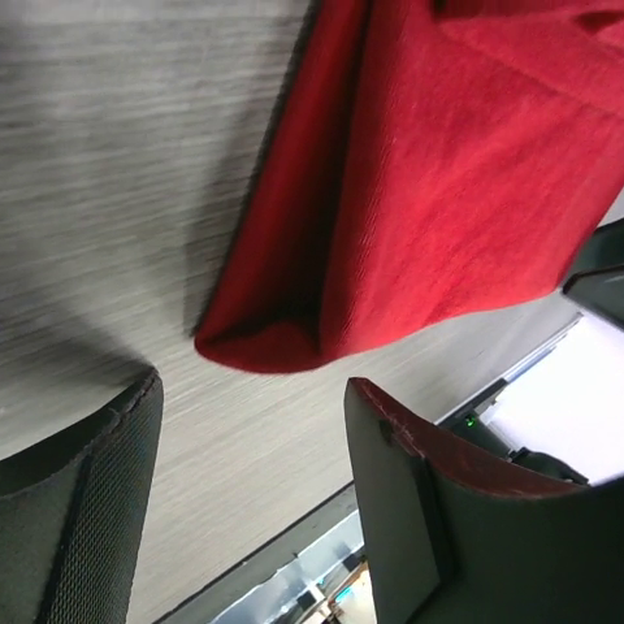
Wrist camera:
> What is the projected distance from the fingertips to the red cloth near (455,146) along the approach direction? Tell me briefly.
37 mm forward.
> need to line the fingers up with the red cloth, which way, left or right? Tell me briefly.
Right, that's it.
